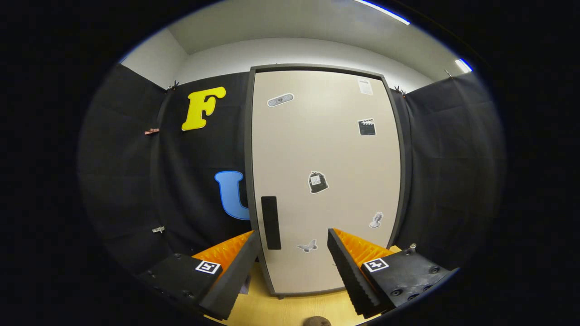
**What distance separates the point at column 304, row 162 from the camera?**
29.0 cm

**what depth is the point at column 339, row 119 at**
28.8 cm

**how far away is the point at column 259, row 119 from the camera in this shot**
28.8 cm

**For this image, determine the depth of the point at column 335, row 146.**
29.0 cm

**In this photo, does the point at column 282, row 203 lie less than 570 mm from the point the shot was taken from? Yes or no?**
yes

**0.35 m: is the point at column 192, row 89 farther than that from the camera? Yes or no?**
yes

